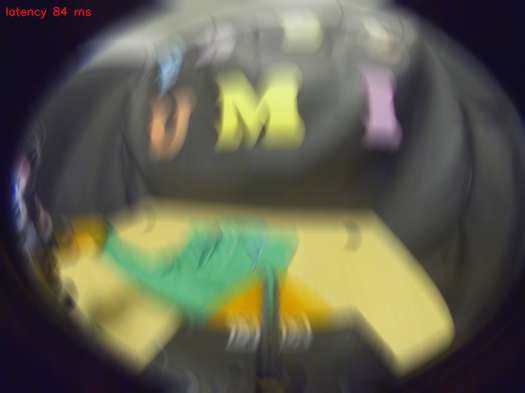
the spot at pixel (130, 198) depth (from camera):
31.9 inches
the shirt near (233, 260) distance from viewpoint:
16.8 inches
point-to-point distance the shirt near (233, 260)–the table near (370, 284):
13.7 inches
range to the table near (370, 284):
11.6 inches
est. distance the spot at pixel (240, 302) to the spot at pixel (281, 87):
28.8 inches
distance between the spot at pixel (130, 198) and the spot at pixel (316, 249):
39.3 inches
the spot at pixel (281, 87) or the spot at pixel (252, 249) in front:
The spot at pixel (252, 249)
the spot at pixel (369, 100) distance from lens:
18.0 inches
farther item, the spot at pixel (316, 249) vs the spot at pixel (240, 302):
The spot at pixel (316, 249)
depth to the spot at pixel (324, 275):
14.0 inches
